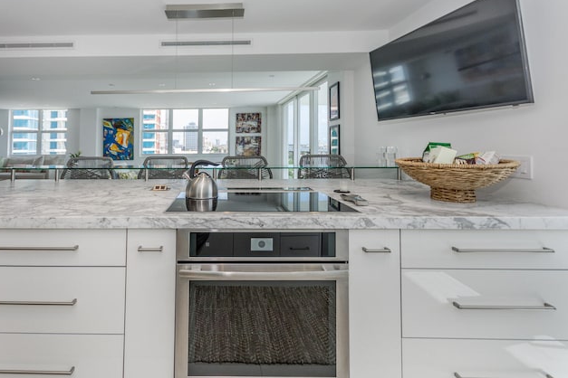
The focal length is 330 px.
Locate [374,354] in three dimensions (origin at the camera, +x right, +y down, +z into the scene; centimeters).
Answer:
(29, 53, 104)

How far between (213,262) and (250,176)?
5.31 feet

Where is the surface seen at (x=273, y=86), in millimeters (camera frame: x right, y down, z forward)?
(-217, -2037, 6447)

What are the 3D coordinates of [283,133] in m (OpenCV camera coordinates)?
(-0.03, -1.44, 8.42)

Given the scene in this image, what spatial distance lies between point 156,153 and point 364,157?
765 cm

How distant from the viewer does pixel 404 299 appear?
104cm

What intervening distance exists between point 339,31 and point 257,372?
343 cm

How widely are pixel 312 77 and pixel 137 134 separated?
20.0ft

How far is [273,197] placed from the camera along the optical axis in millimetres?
1504

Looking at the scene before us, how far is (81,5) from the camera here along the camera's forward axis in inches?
113

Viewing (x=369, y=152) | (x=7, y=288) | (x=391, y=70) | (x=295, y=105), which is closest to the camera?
(x=7, y=288)

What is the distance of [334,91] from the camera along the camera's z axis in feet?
15.4

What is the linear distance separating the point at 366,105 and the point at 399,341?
10.8 ft

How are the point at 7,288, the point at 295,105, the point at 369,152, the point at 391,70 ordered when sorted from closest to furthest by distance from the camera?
the point at 7,288 → the point at 391,70 → the point at 369,152 → the point at 295,105

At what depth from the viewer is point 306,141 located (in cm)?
665

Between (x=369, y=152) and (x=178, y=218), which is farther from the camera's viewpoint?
(x=369, y=152)

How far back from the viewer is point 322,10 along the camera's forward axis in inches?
118

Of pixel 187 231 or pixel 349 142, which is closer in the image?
pixel 187 231

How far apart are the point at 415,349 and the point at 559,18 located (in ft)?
4.73

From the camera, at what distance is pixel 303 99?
6.79 metres

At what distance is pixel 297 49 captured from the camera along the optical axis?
141 inches

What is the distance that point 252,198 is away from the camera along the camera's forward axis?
4.87ft

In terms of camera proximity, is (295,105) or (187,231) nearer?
(187,231)
